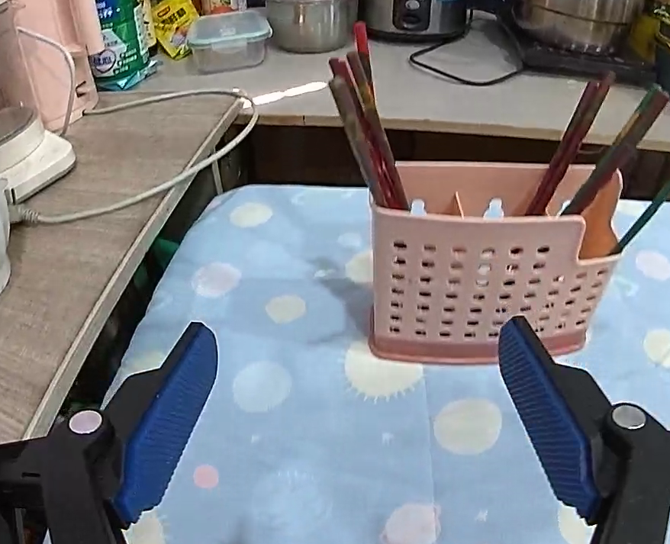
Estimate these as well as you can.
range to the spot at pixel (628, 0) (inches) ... 24
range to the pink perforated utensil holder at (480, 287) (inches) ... 12
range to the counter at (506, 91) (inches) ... 26
